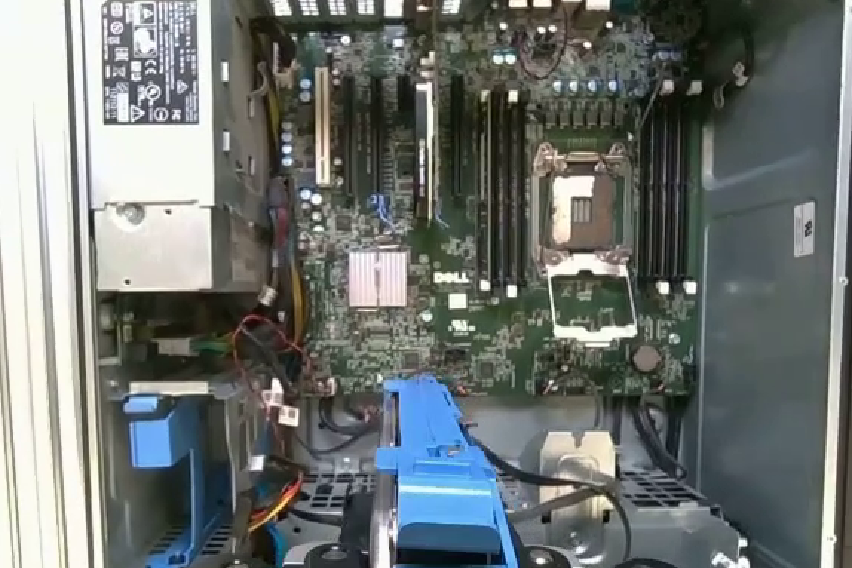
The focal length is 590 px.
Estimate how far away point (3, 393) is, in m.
0.494
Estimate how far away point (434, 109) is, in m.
0.379
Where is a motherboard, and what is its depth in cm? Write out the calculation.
Position in the image: (487, 169)
Edge pixels: (488, 9), (488, 393)
Size in pixels = 393 − 9 = 384 px
True size ≈ 29.4 cm
Distance from the camera = focal length × true size / size in pixels = 590 × 29.4 / 384 = 45.2 cm
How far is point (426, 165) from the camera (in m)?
0.380
